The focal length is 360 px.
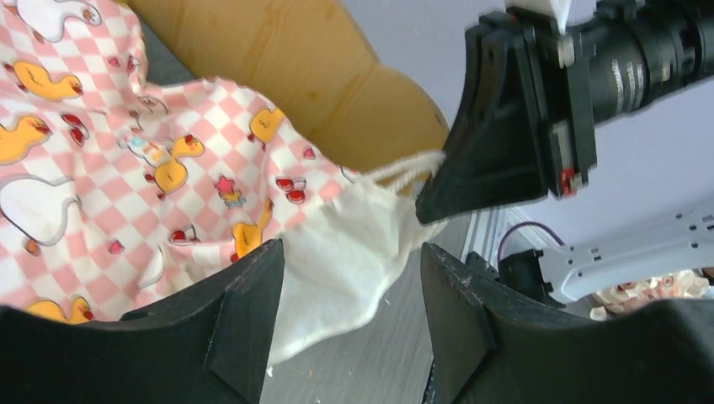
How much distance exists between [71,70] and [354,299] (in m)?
0.297

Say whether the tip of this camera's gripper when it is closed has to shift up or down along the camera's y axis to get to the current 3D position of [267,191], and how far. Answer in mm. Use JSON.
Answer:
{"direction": "up", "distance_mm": 27}

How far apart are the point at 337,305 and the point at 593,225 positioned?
0.715 metres

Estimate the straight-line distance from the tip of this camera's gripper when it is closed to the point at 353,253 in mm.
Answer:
108

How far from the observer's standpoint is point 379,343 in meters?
0.463

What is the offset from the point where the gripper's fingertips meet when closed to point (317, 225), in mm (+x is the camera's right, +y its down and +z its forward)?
(-24, -4, 97)

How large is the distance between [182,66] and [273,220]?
0.263m

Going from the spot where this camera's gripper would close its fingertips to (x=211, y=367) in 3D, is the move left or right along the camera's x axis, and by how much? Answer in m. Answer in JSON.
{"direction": "left", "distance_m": 0.027}

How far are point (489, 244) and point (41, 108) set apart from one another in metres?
0.666

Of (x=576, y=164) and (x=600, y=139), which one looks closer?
(x=576, y=164)

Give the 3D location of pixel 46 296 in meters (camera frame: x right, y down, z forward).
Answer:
(-0.165, 0.049, 0.191)

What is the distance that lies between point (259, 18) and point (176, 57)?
13.6 centimetres

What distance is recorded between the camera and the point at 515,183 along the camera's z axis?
220 millimetres

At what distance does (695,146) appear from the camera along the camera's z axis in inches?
23.31

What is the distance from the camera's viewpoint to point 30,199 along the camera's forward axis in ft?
0.652

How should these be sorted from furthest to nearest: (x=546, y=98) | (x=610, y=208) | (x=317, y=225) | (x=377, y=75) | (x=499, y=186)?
1. (x=610, y=208)
2. (x=377, y=75)
3. (x=317, y=225)
4. (x=499, y=186)
5. (x=546, y=98)

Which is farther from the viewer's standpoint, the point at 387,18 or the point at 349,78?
the point at 387,18

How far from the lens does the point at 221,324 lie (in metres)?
0.079

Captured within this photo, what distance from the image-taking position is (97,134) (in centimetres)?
25.6

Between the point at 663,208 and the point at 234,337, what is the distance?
85.0 centimetres

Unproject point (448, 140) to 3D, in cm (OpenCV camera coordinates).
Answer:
(5.8, -4.0, 22.9)

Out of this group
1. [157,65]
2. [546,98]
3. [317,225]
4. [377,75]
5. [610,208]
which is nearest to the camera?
[546,98]

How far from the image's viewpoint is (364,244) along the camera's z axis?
0.257m

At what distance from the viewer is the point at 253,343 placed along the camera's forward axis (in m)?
0.102

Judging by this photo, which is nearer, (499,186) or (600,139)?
(499,186)

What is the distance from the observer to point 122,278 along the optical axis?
214mm

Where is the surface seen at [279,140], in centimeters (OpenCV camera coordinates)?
(-5.5, -4.6, 26.2)
